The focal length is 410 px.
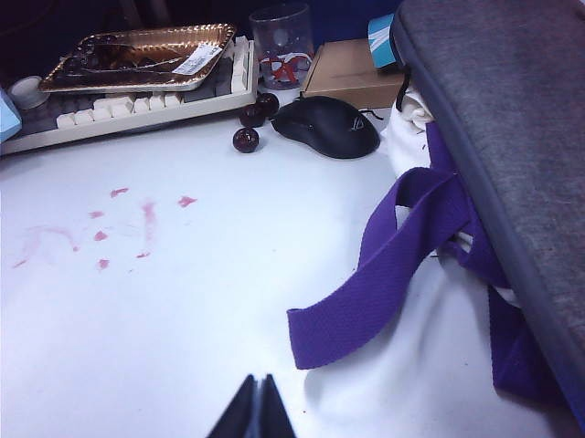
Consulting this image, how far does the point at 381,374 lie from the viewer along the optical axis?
228 millimetres

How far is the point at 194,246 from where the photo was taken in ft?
1.11

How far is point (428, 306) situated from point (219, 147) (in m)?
0.30

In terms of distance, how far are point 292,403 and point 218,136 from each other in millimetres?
343

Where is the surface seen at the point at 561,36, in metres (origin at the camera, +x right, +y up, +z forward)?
(0.181, 0.124, 0.286)

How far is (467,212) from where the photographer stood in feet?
0.84

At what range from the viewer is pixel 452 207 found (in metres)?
0.26

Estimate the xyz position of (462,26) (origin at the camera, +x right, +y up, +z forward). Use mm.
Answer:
(126, 147, 320)

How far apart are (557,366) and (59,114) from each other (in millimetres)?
567

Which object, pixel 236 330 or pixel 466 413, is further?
pixel 236 330

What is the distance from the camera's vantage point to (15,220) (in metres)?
0.42

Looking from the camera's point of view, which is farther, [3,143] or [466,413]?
[3,143]

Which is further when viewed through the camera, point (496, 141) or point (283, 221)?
point (283, 221)

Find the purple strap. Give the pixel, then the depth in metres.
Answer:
(384, 275), 0.220 metres

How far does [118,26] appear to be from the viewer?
0.61 m

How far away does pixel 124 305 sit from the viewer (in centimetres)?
29.9

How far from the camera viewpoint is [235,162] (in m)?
0.43

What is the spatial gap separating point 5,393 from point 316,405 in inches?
7.67
